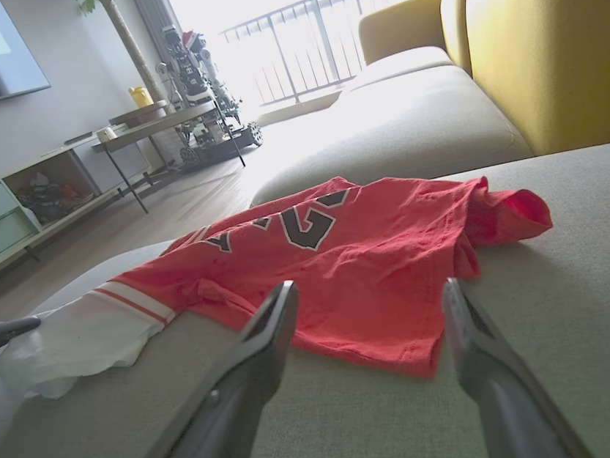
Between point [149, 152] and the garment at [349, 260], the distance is 3.17 meters.
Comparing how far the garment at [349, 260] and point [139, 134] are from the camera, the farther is point [139, 134].
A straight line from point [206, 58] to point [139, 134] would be 0.94 meters long.
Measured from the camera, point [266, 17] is 3.57 meters away.
